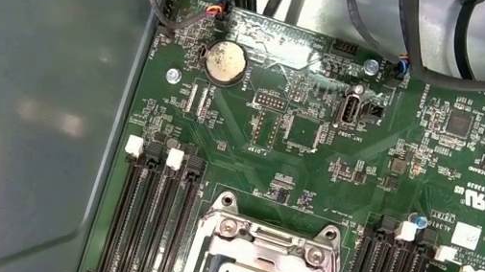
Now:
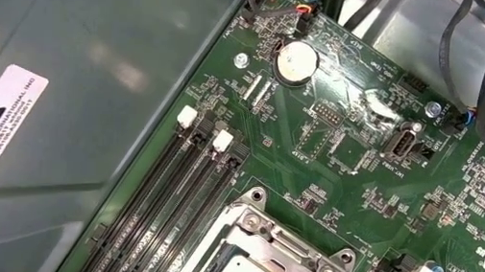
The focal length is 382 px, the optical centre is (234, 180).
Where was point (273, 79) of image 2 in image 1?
[208, 84]
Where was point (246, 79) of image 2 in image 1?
[183, 92]
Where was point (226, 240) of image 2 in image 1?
[209, 252]
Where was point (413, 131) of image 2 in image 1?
[356, 94]
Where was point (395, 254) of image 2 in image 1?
[377, 217]
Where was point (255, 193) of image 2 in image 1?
[225, 199]
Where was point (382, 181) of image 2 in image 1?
[343, 150]
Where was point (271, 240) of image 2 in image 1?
[252, 240]
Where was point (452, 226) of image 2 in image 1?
[424, 173]
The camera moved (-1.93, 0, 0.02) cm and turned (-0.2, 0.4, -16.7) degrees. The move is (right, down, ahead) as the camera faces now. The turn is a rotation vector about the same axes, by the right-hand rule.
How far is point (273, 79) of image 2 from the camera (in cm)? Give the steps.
In image 1: (208, 84)
Lens distortion: small
With the camera's turn undone = (208, 84) rotated by (0.2, -0.4, 16.7) degrees = (234, 79)
Disparity in x = 234 - 273 = -39 px
Pixels from centre = 234 - 234 = 0 px
Depth = (focal length * move right - pixels from centre * move ahead) / disparity = (382 * (-1.93) - 0 * 0.02) / (-39) = (-737.26 - 0) / (-39) = -737.26 / (-39) = 18.9 cm
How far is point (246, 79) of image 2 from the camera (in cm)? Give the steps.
In image 1: (183, 92)
Lens distortion: small
With the camera's turn undone = (183, 92) rotated by (0.2, -0.4, 16.7) degrees = (208, 79)
Disparity in x = 208 - 246 = -38 px
Pixels from centre = 208 - 234 = -26 px
Depth = (focal length * move right - pixels from centre * move ahead) / disparity = (382 * (-1.93) - (-26) * 0.02) / (-38) = (-737.26 - (-0.52)) / (-38) = -736.74 / (-38) = 19.4 cm
